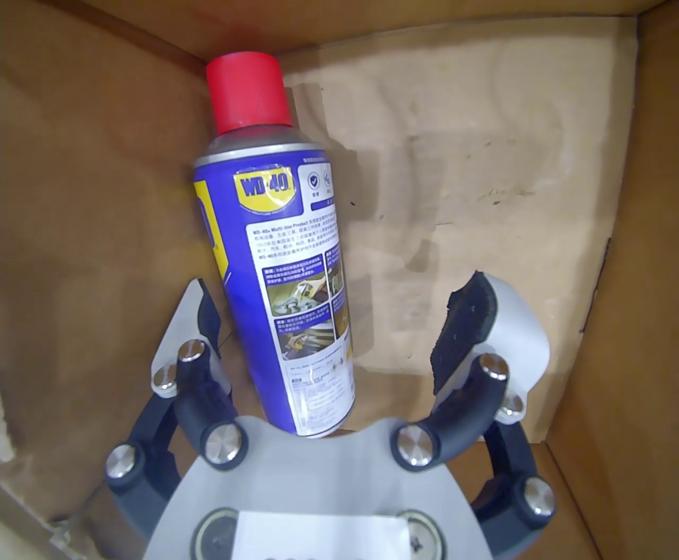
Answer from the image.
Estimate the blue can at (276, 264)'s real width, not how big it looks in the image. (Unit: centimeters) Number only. 5.8
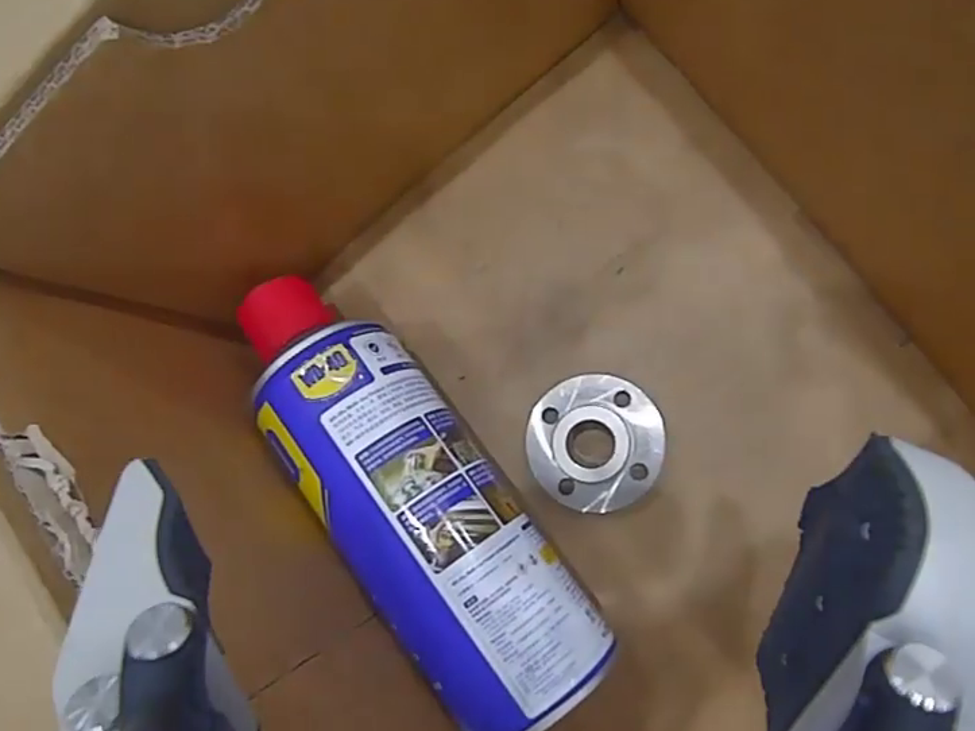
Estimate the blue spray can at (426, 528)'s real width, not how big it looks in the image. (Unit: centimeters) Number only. 6.3
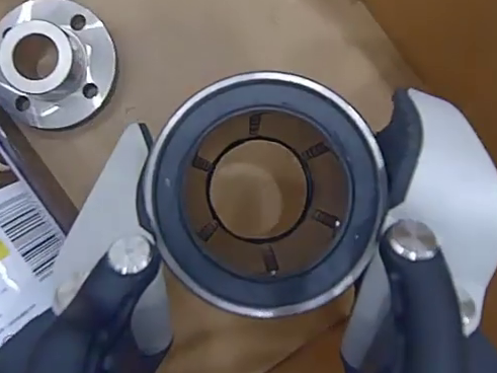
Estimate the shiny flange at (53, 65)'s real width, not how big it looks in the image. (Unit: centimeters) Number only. 5.6
